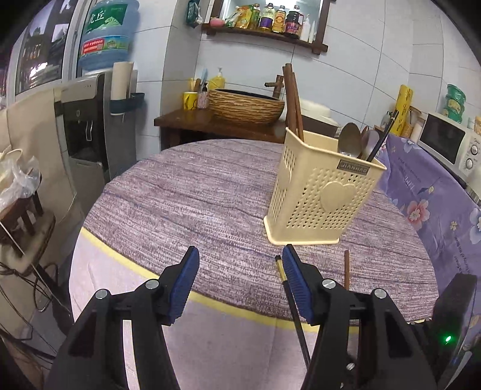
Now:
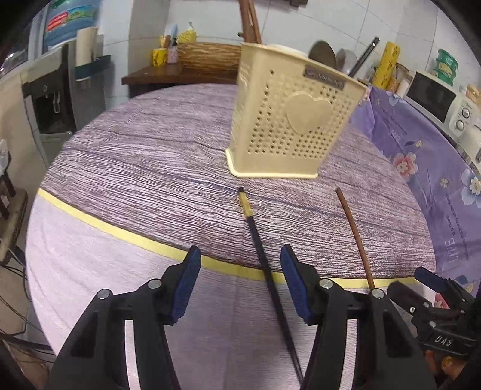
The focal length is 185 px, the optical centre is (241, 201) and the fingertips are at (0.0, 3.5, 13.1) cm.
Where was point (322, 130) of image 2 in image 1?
[347, 206]
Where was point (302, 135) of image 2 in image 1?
[330, 212]
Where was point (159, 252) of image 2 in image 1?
[215, 308]
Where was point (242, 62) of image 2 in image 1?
[287, 149]
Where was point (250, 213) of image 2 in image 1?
[286, 278]
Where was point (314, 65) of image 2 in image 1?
[346, 159]
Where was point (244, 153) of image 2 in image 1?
[283, 227]
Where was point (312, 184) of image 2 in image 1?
[334, 249]
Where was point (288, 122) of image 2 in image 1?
[321, 204]
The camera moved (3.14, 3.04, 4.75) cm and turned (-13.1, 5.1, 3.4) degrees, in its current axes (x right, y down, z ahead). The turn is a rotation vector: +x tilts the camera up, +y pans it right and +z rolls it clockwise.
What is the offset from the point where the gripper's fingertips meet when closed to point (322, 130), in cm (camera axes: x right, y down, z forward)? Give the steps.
In image 1: (347, 206)
Lens distortion: too large to triangulate
Depth by eye ≈ 19.1 cm
Right of the camera ≈ 9.6 cm
Down from the camera ≈ -8.4 cm
Offset = (right, down, depth) - fingertips = (9.6, -8.4, 19.1) - (0.0, 3.5, 13.1) = (9.6, -11.9, 6.0) cm
Between the fingers? no
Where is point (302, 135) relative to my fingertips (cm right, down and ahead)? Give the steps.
In image 1: (330, 212)
Lens distortion: too large to triangulate
Depth by eye ≈ 19.6 cm
Right of the camera ≈ 7.1 cm
Down from the camera ≈ -7.7 cm
Offset = (right, down, depth) - fingertips = (7.1, -7.7, 19.6) - (0.0, 3.5, 13.1) = (7.1, -11.2, 6.5) cm
Between the fingers? no
